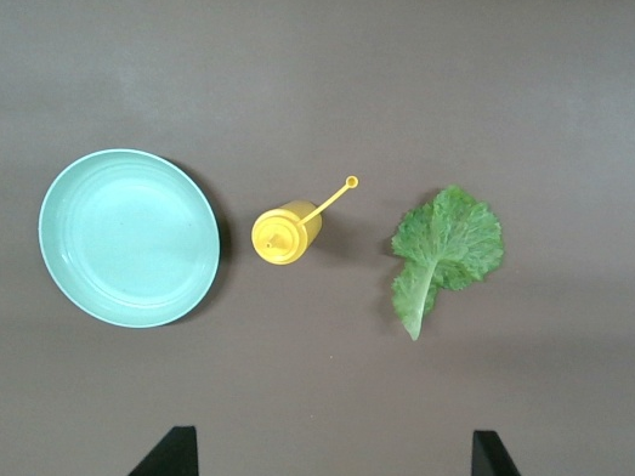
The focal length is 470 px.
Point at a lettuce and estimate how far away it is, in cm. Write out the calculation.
Location: (443, 251)
Edge pixels: (392, 293), (488, 208)
Size in pixels = √((488 - 392)² + (293 - 208)²) = 128 px
Real size ≈ 14.4 cm
Depth = focal length · real size / size in pixels = 470 · 14.4 / 128 = 52.9 cm
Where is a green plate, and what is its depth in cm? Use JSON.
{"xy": [130, 236], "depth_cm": 53.4}
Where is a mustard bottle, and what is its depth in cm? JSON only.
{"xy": [288, 233], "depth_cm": 38.6}
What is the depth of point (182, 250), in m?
0.537
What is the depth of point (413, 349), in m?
0.570
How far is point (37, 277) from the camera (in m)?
0.549
